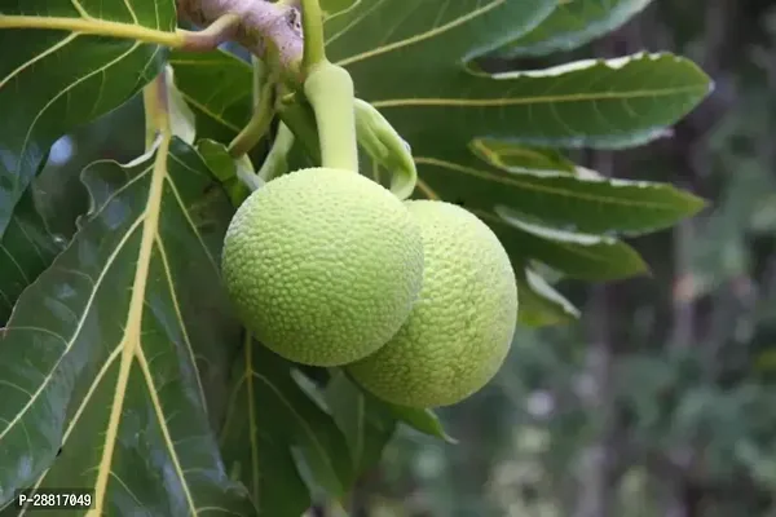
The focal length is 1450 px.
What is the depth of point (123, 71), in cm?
90.4
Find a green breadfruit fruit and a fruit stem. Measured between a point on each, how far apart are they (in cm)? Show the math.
Green breadfruit fruit: pixel (449, 314), depth ≈ 93.2 cm
Fruit stem: pixel (334, 115), depth ≈ 93.0 cm
Offset across the image ≈ 14.8 cm
Depth offset = 93.2 - 93.0 = 0.2 cm
Straight-line distance = √(offset across the image² + depth offset²) = √(14.8² + 0.2²) = 14.8 cm
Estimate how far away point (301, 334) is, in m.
0.881
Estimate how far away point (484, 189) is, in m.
1.215
